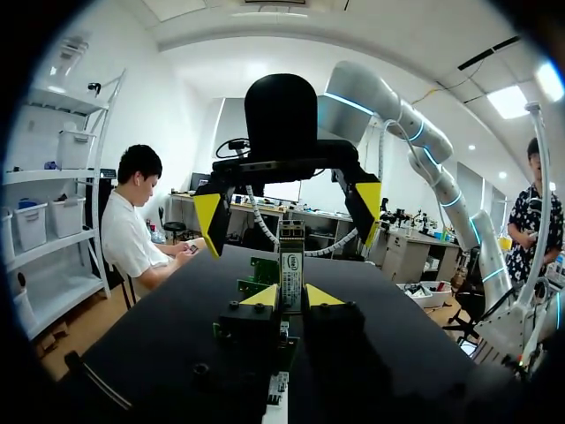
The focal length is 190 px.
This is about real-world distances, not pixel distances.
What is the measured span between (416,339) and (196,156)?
3592mm

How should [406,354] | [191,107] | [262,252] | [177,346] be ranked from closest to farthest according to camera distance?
[177,346] < [406,354] < [262,252] < [191,107]

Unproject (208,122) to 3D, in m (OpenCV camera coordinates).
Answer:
(-1.518, -1.730, 2.878)

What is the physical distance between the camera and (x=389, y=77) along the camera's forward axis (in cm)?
159.4

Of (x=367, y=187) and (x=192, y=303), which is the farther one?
(x=192, y=303)

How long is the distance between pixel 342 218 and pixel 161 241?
2.303 meters

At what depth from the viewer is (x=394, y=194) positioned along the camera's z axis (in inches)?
115.27

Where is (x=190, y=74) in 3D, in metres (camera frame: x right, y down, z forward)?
(-1.537, -2.157, 1.900)

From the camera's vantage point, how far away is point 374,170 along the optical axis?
118.69 inches

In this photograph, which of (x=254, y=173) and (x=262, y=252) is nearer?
(x=254, y=173)

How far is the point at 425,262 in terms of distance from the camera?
5.927ft

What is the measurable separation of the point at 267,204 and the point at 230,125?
1.597 m

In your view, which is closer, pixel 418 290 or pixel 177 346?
pixel 177 346

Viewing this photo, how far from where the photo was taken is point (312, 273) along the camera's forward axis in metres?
0.584

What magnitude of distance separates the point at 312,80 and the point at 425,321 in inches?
112.15

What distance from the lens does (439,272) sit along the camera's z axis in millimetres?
1751

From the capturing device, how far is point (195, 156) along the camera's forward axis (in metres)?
2.915

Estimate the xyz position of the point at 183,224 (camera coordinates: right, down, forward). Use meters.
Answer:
(-1.439, 0.116, 2.185)

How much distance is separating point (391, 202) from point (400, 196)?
220 millimetres

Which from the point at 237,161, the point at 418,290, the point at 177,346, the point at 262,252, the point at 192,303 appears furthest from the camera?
the point at 418,290

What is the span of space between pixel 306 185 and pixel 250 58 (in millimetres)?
2161

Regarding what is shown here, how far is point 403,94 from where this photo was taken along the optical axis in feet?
5.978

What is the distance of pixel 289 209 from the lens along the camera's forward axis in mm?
2593
